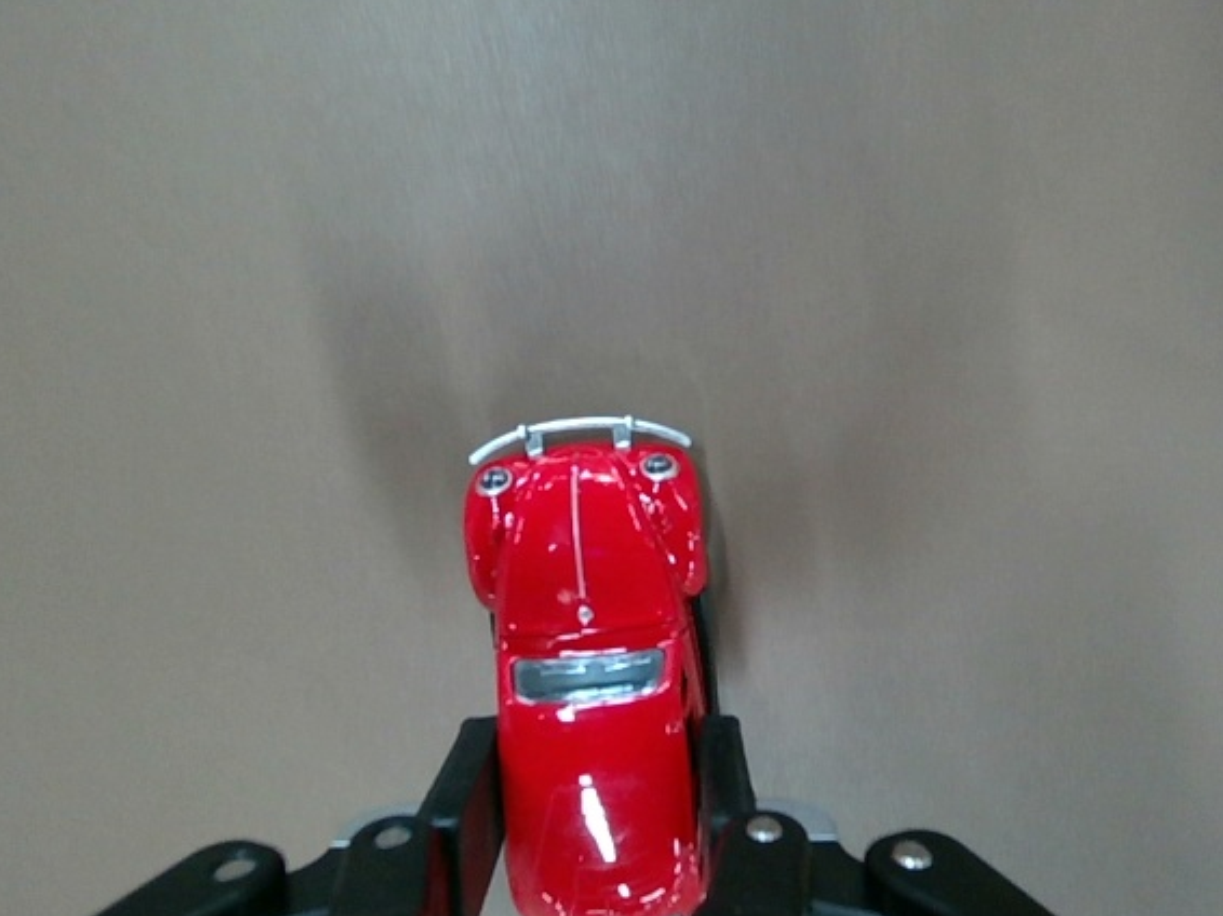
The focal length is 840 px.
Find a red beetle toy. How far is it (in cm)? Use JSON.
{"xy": [584, 523], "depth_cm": 14.5}
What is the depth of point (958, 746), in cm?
18.1
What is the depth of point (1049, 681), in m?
0.178
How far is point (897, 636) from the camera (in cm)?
17.8
